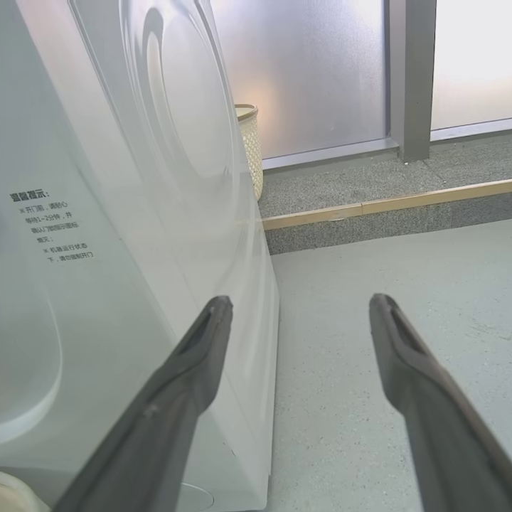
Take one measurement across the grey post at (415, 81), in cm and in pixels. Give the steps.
Real size ≈ 12.0 cm
Edges: (390, 81), (432, 81)
Size in the image = 432 - 390 = 42 px
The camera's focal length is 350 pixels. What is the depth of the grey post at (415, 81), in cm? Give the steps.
Depth = focal length × real size / size in the image = 350 × 12.0 / 42 = 100.0 cm
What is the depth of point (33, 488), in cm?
39.0
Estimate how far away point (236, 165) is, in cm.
54.3
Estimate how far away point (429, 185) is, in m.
0.944
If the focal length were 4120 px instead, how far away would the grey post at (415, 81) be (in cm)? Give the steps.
Depth = focal length × real size / size in the image = 4120 × 12.0 / 42 = 1177.1 cm
